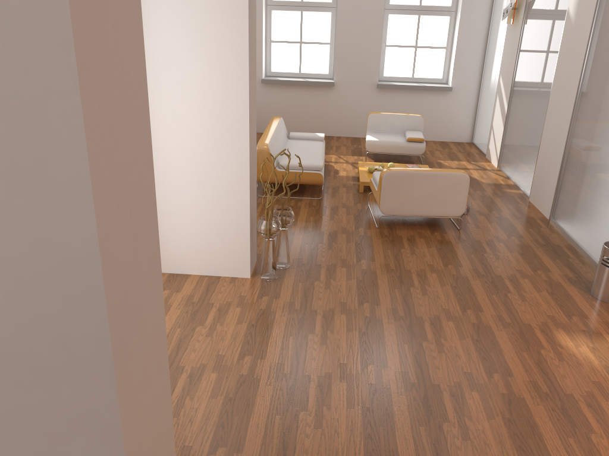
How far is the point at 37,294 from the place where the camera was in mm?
1629

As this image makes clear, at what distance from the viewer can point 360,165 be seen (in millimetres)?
7471

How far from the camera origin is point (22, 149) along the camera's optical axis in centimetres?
146

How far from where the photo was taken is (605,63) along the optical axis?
5.01 m

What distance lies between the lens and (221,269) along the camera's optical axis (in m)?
4.49

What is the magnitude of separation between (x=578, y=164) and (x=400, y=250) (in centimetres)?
211

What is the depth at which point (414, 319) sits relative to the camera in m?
3.96

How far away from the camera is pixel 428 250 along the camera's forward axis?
515 centimetres

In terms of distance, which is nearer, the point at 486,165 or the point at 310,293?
the point at 310,293

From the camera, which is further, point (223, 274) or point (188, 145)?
point (223, 274)

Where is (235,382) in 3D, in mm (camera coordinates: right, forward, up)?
(-423, 3221, -943)

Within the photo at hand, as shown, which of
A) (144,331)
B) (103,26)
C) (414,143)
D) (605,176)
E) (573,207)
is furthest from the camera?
(414,143)

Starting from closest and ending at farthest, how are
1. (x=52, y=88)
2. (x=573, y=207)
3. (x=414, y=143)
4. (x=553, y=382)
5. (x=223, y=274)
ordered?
(x=52, y=88), (x=553, y=382), (x=223, y=274), (x=573, y=207), (x=414, y=143)

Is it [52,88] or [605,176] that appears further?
[605,176]

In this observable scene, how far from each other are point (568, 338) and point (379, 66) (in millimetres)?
7119

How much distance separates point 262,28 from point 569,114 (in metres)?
5.64

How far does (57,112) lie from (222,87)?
2.62m

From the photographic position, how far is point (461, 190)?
5.46m

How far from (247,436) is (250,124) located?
2.27 meters

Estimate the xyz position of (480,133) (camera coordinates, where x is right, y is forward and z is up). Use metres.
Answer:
(3.10, 9.32, 1.68)

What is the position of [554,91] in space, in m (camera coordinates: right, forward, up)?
(2.90, 6.12, 1.58)

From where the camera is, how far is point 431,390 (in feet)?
10.5

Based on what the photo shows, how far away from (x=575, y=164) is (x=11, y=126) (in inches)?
216
